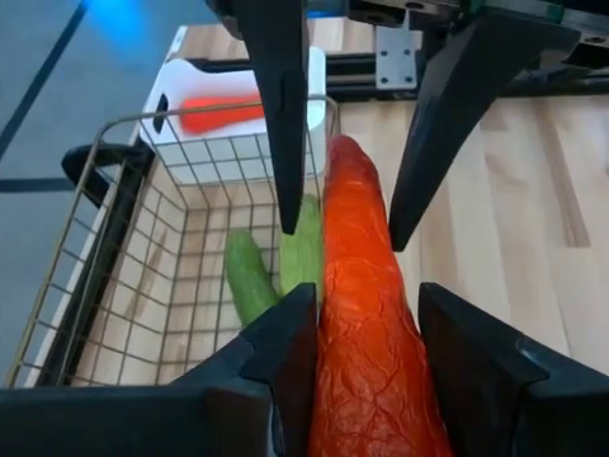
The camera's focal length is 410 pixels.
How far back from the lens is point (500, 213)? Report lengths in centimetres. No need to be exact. 42 cm.
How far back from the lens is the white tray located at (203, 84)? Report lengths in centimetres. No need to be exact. 52 cm.
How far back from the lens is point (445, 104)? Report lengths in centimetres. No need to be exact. 12 cm.
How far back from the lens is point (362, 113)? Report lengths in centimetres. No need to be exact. 52 cm.
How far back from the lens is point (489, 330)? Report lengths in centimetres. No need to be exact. 7 cm.
